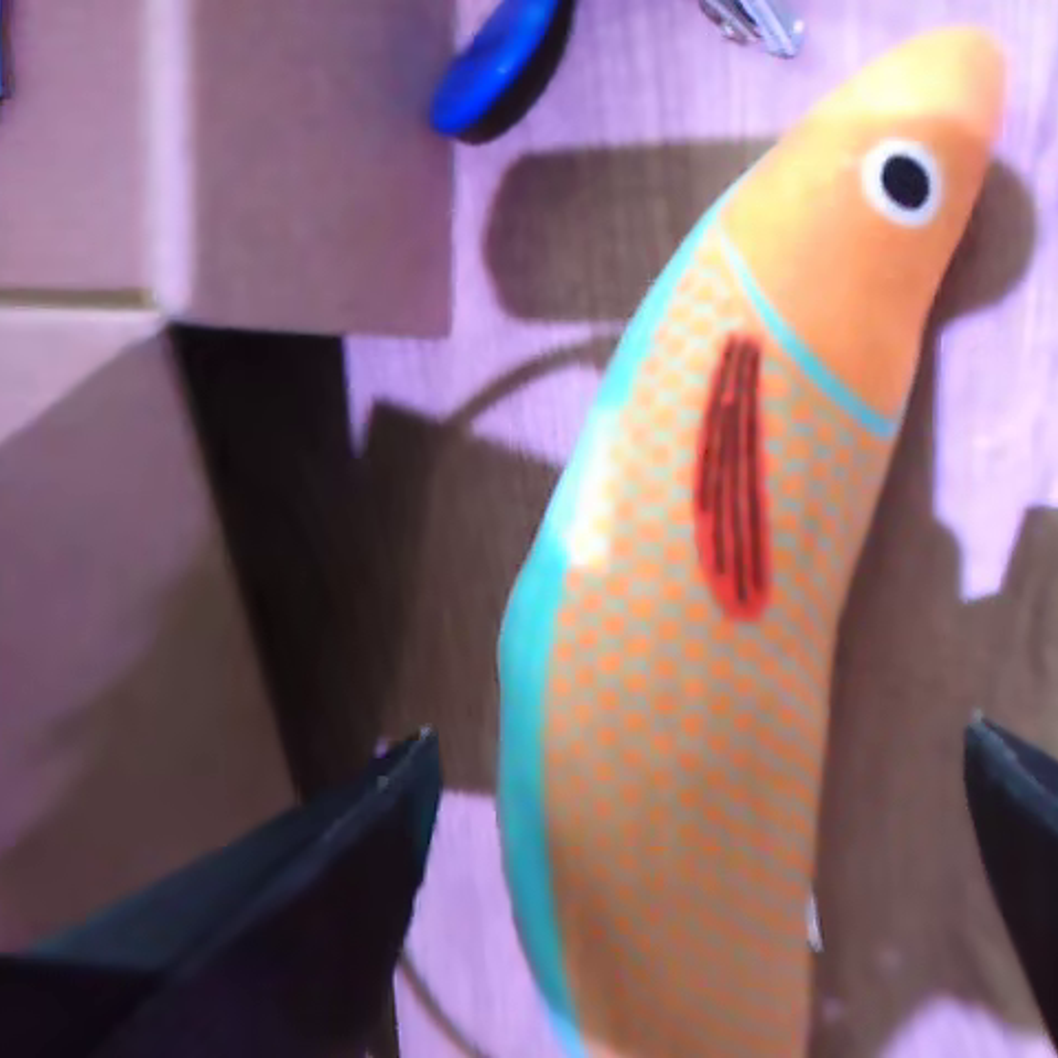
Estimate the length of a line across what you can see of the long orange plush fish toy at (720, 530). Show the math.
Physical size: about 4.6 cm
Endpoints: (552, 496), (856, 559)
Size in pixels = sqrt((856 - 552)^2 + (559 - 496)^2) = 310 px
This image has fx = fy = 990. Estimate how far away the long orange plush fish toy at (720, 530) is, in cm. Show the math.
Distance = focal length * physical size / size in pixels = 990 * 4.6 / 310 = 14.7 cm
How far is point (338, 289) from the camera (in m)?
0.164
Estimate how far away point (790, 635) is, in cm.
14.2
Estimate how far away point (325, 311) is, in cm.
16.2
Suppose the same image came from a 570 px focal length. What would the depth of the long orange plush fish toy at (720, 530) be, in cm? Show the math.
Distance = focal length * physical size / size in pixels = 570 * 4.6 / 310 = 8.5 cm
